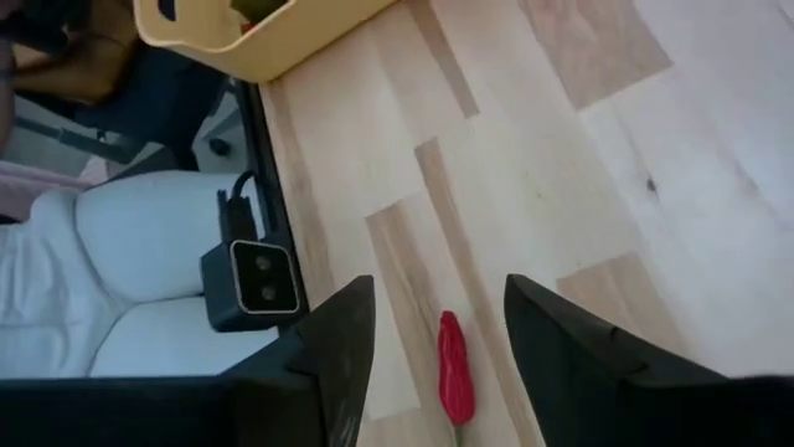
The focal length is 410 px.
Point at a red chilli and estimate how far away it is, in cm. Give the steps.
Location: (455, 370)
Opposite edges: (439, 380), (470, 375)
Size in pixels = √((470 − 439)² + (380 − 375)²) = 31 px
Physical size ≈ 1.6 cm
Depth = focal length × physical size / size in pixels = 410 × 1.6 / 31 = 21.2 cm
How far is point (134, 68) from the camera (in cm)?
92.3
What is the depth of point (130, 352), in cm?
48.1
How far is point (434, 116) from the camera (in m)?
0.238
